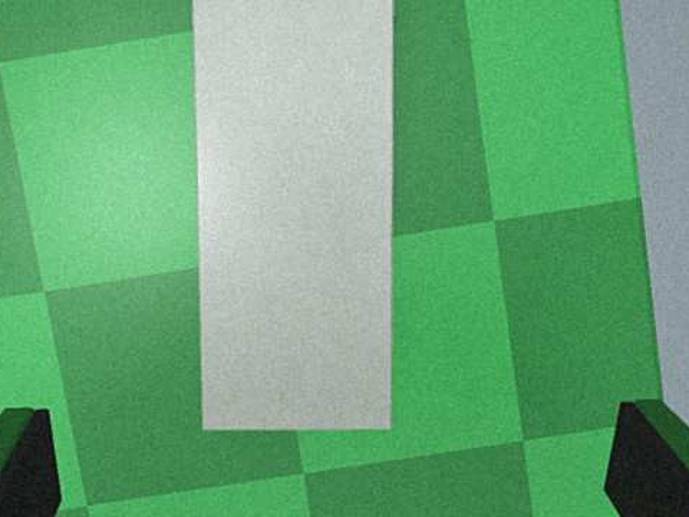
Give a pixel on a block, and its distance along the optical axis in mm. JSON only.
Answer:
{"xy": [294, 213], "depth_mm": 120}

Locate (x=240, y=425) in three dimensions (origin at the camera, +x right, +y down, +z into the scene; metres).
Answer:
(-0.018, 0.029, 0.123)

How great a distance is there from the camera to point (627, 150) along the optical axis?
5.79 inches

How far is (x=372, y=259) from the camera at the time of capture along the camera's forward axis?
121 millimetres

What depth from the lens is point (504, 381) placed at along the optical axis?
15.1 centimetres

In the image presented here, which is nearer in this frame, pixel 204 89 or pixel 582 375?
pixel 204 89

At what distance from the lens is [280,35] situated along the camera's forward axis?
11.7 cm

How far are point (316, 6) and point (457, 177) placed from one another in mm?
47

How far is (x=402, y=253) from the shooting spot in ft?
0.48

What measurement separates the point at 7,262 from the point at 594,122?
0.403 feet

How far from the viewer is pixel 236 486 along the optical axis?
151 millimetres

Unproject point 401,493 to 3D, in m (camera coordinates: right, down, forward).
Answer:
(0.012, 0.050, 0.153)

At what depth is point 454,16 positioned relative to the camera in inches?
5.63

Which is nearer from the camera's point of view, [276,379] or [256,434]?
[276,379]

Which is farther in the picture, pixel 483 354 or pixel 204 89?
pixel 483 354

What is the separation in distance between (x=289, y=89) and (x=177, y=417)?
74 millimetres

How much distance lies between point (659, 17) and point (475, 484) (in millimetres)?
978

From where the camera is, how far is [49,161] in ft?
0.47
